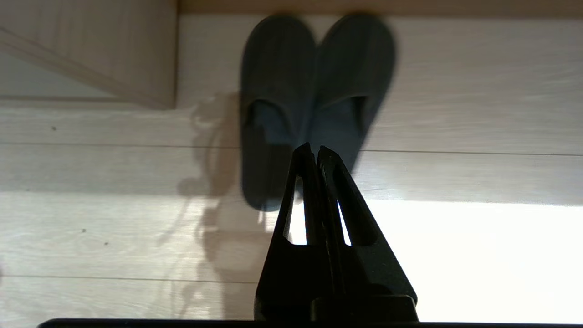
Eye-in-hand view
Where in the image can you see the dark charcoal-grey soft slippers?
=> (314, 99)
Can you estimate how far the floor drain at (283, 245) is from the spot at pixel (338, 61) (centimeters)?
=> I can't see the floor drain here.
From this vantage point, how far off is the spot at pixel (272, 185) (centimeters)?
=> About 40.0cm.
